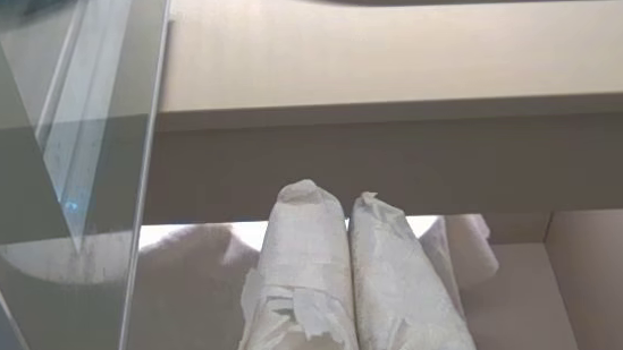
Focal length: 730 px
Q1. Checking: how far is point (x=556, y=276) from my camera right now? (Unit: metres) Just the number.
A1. 0.985

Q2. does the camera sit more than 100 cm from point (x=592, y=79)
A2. No.

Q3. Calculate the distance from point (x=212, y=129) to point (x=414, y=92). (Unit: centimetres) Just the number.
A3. 12.5

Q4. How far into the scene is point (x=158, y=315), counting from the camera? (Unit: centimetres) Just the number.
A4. 73.7

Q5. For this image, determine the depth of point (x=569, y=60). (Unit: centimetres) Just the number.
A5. 47.9

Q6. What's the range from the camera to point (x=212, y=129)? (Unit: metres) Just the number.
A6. 0.462

